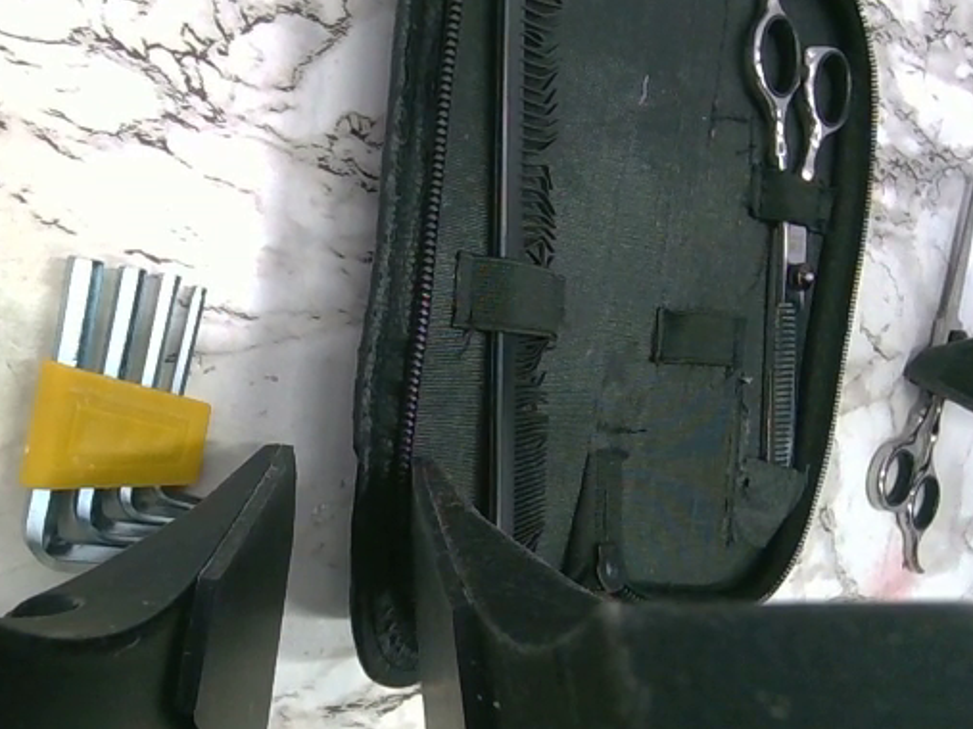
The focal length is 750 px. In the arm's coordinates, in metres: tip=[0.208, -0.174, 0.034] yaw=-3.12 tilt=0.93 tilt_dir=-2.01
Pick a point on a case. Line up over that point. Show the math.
Case: at (661, 162)
Spot straight below the gripper: (297, 459)
Gap right in the picture ≈ 0.101 m
Gap up in the picture ≈ 0.074 m
Picture right, in the arm's axes = (cos(yaw), sin(yaw)) = (cos(-3.12), sin(-3.12)) = (-1.000, -0.022)
Picture up, in the arm's axes = (-sin(yaw), cos(yaw)) = (0.022, -1.000)
Move = gap right * picture right + gap up * picture up = 0.101 * (-1.000, -0.022) + 0.074 * (0.022, -1.000) = (-0.099, -0.076) m
New position = tip + move = (0.208, -0.174) + (-0.099, -0.076) = (0.109, -0.250) m
Distance to move = sqrt((-0.099)^2 + (-0.076)^2) = 0.125 m
Lined up already (within 0.02 m)? 0.125 >= 0.02, so no
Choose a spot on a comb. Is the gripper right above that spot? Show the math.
Comb: at (503, 142)
Spot straight below the gripper: (297, 459)
Gap right in the picture ≈ 0.041 m
Gap up in the picture ≈ 0.070 m
Picture right, in the arm's axes = (cos(yaw), sin(yaw)) = (cos(-3.12), sin(-3.12)) = (-1.000, -0.022)
Picture up, in the arm's axes = (-sin(yaw), cos(yaw)) = (0.022, -1.000)
Move = gap right * picture right + gap up * picture up = 0.041 * (-1.000, -0.022) + 0.070 * (0.022, -1.000) = (-0.039, -0.071) m
New position = tip + move = (0.208, -0.174) + (-0.039, -0.071) = (0.169, -0.245) m
Distance to move = sqrt((-0.039)^2 + (-0.071)^2) = 0.081 m
Lined up (within 0.02 m)? 0.081 >= 0.02, so no
